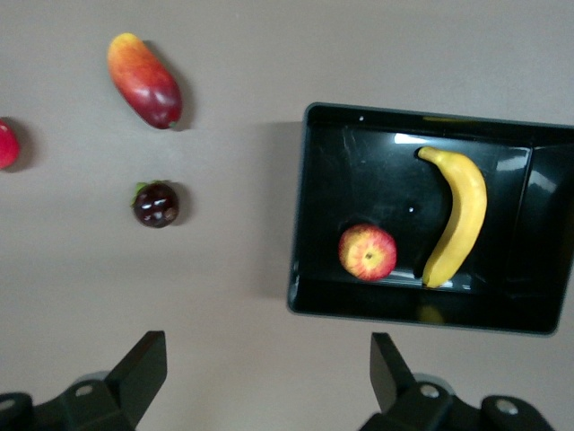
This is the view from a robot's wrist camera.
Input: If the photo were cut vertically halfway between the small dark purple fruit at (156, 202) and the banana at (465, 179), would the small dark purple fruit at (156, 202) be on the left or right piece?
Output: Left
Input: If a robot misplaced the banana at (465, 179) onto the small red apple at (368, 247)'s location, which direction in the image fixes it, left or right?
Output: Right
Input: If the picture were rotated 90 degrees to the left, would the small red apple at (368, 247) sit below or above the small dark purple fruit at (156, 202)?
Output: Above
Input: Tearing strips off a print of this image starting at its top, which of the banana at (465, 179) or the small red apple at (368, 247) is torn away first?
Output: The banana
